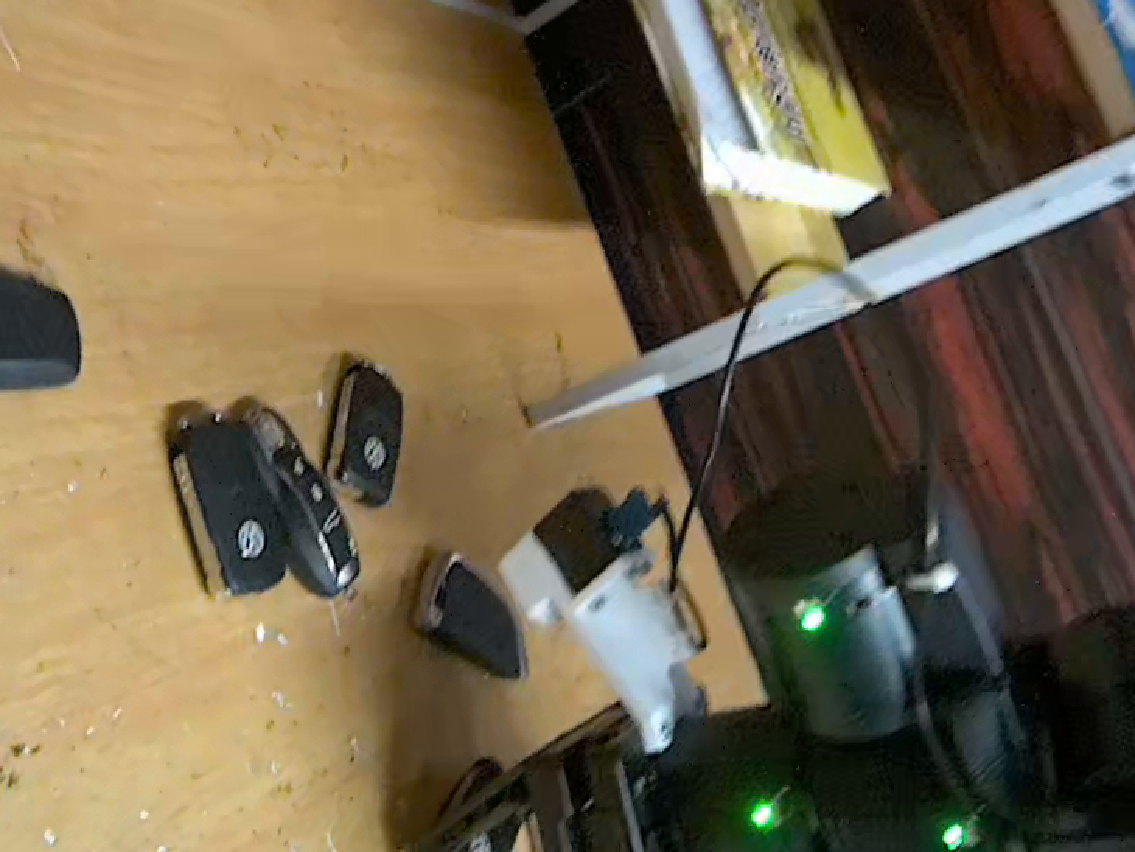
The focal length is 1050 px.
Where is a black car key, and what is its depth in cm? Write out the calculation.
Position in the image: (363, 432)
Opposite edges: (356, 497), (377, 368)
Size in the image = sqrt((377 - 356)**2 + (497 - 368)**2) = 131 px
Actual size ~ 6.1 cm
Depth = focal length * actual size / size in the image = 1050 * 6.1 / 131 = 48.9 cm
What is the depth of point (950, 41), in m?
0.70
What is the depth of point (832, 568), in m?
0.32
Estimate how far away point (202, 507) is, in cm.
39.2
